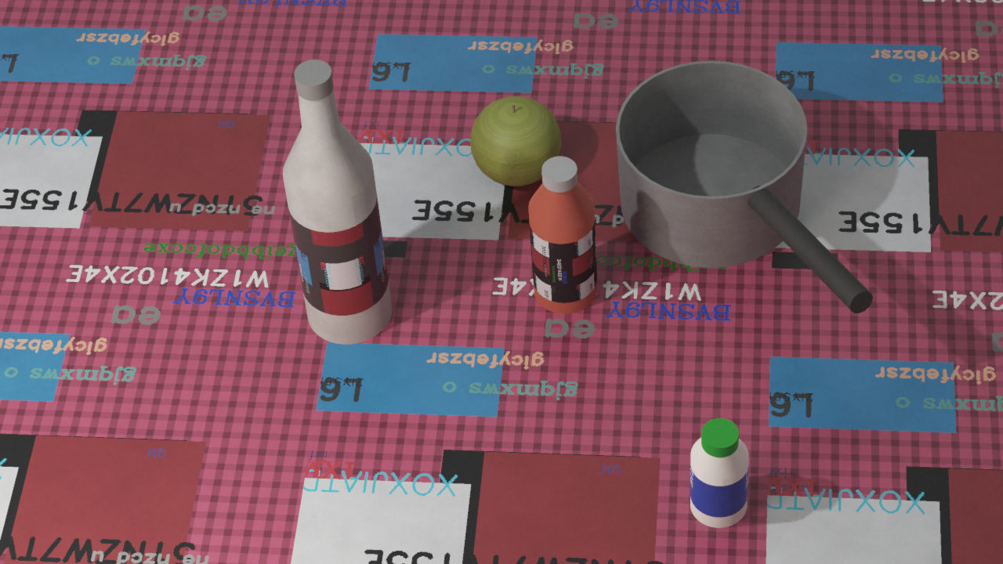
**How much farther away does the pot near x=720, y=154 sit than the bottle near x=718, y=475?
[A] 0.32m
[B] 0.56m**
[A]

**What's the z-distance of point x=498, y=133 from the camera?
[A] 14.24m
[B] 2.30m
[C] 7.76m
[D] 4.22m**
[B]

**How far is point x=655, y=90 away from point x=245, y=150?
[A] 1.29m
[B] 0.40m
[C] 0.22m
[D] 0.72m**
[B]

